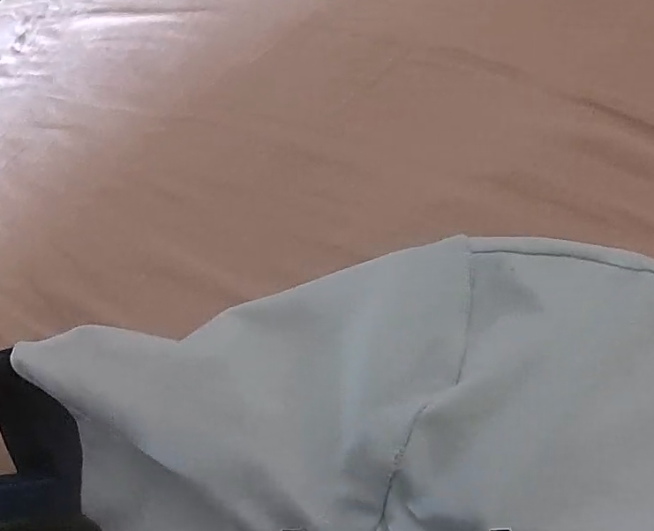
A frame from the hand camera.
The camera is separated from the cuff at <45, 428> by 15.1 centimetres.
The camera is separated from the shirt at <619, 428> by 12.7 centimetres.
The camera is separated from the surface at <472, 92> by 21.8 centimetres.
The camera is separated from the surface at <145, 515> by 14.3 centimetres.
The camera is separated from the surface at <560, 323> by 14.4 centimetres.
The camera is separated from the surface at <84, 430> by 15.0 centimetres.
